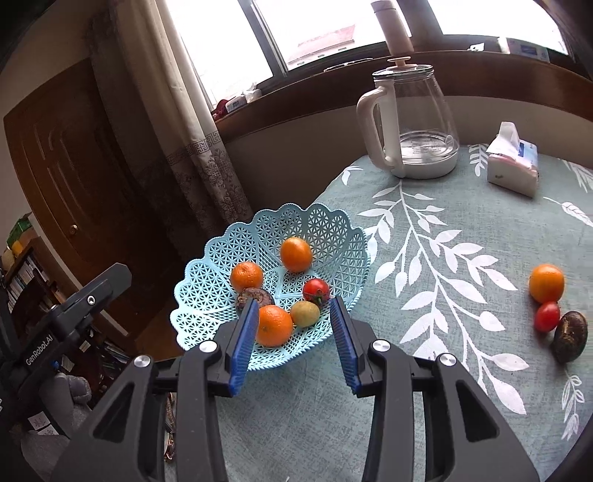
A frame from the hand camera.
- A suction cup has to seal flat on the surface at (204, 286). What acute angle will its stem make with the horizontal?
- 37°.
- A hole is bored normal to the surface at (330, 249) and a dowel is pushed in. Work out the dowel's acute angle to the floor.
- 50°.
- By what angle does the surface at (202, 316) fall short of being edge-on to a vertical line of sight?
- 40°.
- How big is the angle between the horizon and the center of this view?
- 37°.
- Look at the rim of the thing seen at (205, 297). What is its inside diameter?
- 0.204 meters.
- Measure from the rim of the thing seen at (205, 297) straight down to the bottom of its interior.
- 0.051 meters.
